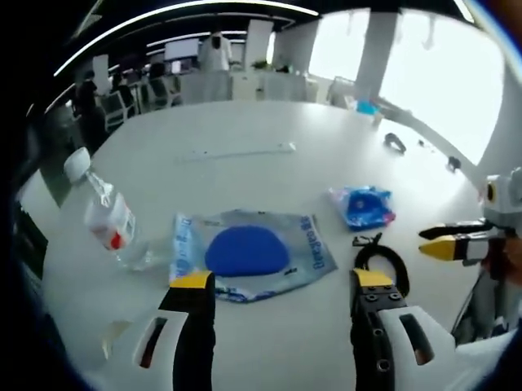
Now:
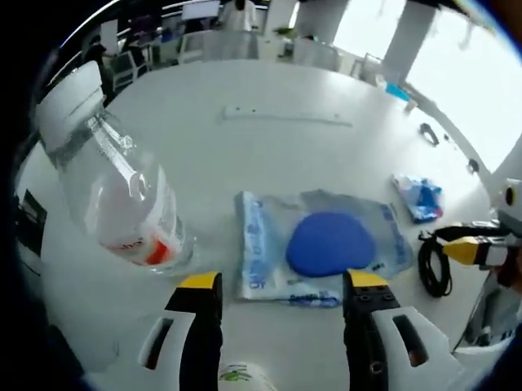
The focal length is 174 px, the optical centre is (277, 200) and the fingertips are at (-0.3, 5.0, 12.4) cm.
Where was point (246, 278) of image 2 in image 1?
[173, 269]
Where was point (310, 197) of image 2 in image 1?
[228, 215]
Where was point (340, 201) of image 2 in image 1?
[257, 217]
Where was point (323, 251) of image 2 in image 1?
[233, 256]
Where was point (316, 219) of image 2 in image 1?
[231, 232]
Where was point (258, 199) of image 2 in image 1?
[189, 218]
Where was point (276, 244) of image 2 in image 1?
[198, 252]
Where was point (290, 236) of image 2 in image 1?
[208, 245]
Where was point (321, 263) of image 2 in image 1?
[232, 266]
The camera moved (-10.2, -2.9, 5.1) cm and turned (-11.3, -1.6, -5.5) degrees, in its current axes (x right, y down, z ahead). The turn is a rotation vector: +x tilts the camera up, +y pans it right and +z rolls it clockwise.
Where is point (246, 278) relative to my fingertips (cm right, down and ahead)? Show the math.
In image 1: (173, 269)
Lens distortion: too large to triangulate
Estimated depth ≈ 13.9 cm
Right of the camera ≈ -2.7 cm
Down from the camera ≈ 6.8 cm
Offset = (right, down, depth) - fingertips = (-2.7, 6.8, 13.9) - (-0.3, 5.0, 12.4) = (-2.4, 1.8, 1.5) cm
Would the fingertips close on that exact spot? maybe
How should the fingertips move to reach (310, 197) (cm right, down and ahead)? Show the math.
In image 1: (228, 215)
Lens distortion: small
Corrected for the turn = (228, 215) rotated by (11.3, 1.6, 5.5) degrees = (233, 176)
Disparity in x = 233 - 310 = -77 px
Pixels from centre = 233 - 277 = -44 px
Depth = (focal length * move right - pixels from centre * move ahead) / disparity = (174 * (-10.2) - (-44) * 5.1) / (-77) = (-1774.8 - (-224.4)) / (-77) = -1550.4 / (-77) = 20.1 cm
Right of the camera = (x - centre x) * depth / focal length = (310 - 277) * 20.1 / 174 = 3.8 cm
Down from the camera = (y - centre y) * depth / focal length = (197 - 200) * 20.1 / 174 = -0.3 cm
Offset = (right, down, depth) - fingertips = (3.8, -0.3, 20.1) - (-0.3, 5.0, 12.4) = (4.1, -5.3, 7.7) cm
Would the fingertips close on that exact spot? no
